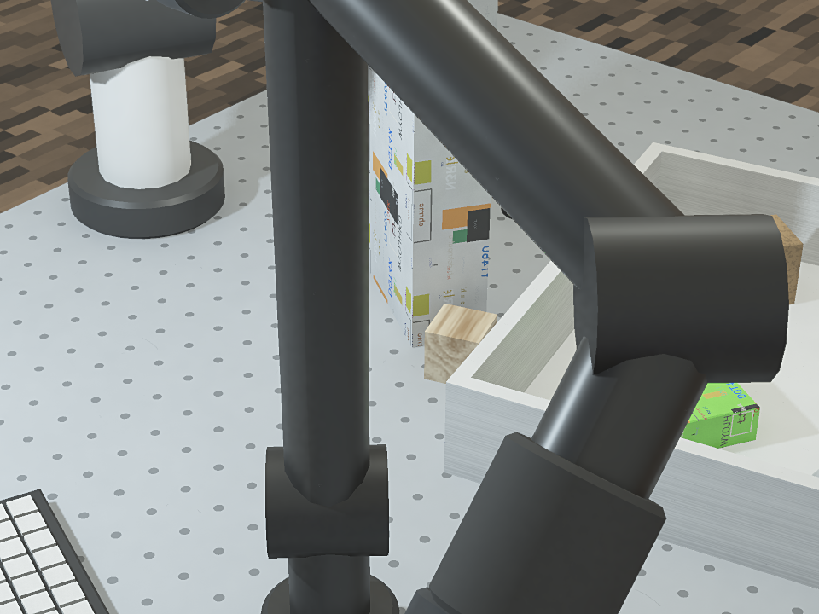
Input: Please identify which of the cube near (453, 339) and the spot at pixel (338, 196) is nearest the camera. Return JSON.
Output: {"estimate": "spot at pixel (338, 196)"}
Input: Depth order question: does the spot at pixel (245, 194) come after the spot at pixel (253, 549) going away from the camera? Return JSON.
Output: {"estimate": true}
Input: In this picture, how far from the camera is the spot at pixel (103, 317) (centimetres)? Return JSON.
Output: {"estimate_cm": 132}
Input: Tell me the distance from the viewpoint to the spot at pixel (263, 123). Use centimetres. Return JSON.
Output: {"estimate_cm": 162}
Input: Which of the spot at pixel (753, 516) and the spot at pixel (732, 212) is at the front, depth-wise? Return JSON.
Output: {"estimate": "spot at pixel (753, 516)"}
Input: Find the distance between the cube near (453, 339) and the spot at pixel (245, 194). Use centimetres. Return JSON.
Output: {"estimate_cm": 35}
